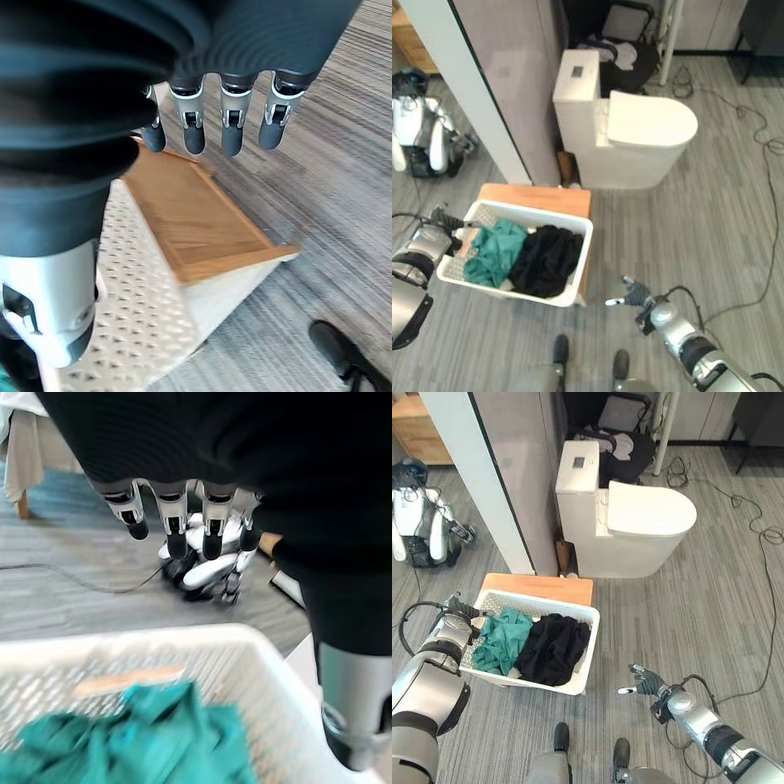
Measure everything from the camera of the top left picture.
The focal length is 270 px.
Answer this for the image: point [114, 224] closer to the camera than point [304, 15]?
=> Nope
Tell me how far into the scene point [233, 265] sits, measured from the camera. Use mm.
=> The depth is 373 millimeters.
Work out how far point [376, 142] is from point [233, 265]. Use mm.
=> 430 millimeters
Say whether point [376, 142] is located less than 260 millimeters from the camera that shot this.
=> Nope
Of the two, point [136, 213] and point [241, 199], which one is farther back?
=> Point [241, 199].
